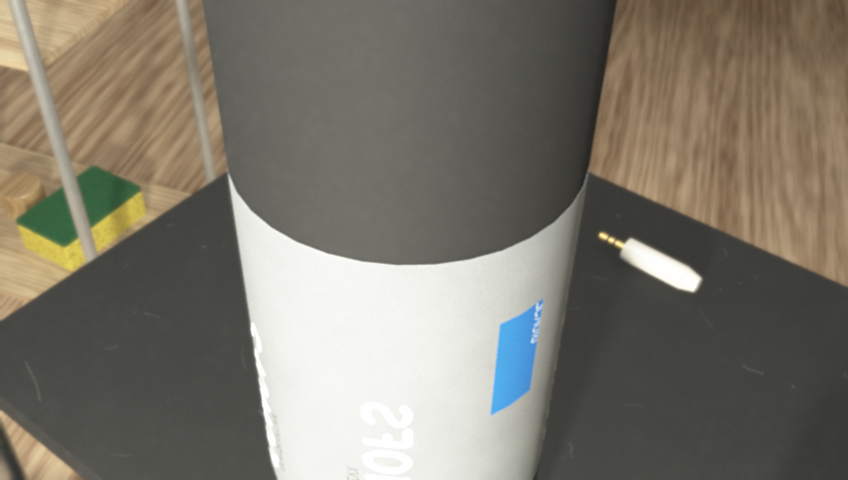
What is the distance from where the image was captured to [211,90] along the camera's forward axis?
3.563 feet

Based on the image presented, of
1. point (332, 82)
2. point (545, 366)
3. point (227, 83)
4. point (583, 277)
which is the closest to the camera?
point (332, 82)

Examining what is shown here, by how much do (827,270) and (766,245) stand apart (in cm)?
5.8

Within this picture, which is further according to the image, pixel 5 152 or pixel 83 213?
pixel 5 152

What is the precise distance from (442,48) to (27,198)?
81.4 cm

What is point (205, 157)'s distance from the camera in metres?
0.890

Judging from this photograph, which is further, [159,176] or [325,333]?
[159,176]

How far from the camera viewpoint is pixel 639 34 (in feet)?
3.927

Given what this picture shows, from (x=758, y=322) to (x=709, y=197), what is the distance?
22.85 inches

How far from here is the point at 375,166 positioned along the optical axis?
0.183m

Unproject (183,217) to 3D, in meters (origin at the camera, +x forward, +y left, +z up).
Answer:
(0.446, 0.113, 0.011)

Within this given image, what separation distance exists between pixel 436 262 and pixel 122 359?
0.223 metres

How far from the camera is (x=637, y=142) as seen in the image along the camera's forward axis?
1.026 metres

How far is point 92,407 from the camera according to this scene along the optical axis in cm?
36.3

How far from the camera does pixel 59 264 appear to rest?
856mm

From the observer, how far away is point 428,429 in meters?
0.239

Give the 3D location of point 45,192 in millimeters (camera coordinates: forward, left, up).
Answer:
(935, 371, 47)
